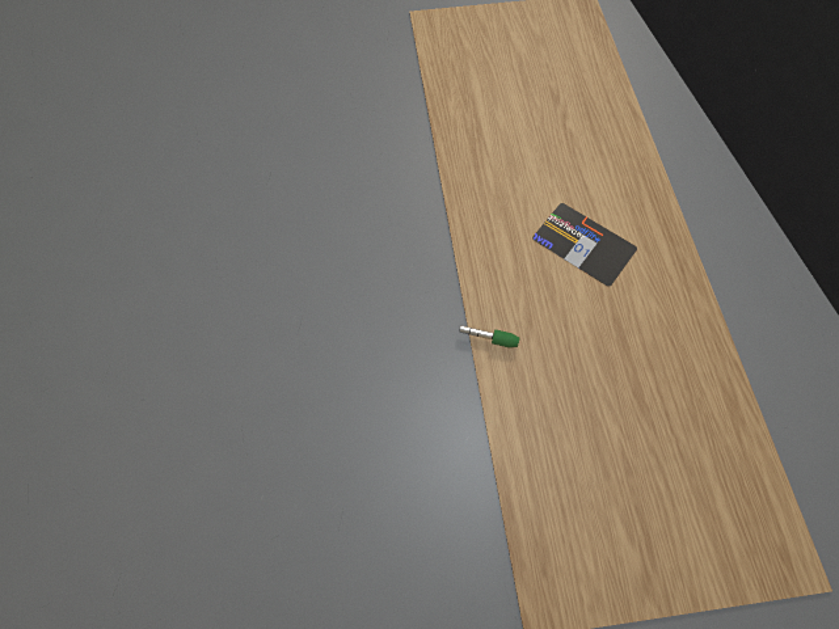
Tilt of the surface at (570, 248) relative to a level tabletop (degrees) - 0°
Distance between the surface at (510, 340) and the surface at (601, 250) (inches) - 5.3 inches
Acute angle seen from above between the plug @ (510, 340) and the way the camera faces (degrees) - 75°
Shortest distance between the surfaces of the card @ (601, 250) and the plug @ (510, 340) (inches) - 3.8 inches
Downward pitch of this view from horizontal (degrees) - 65°
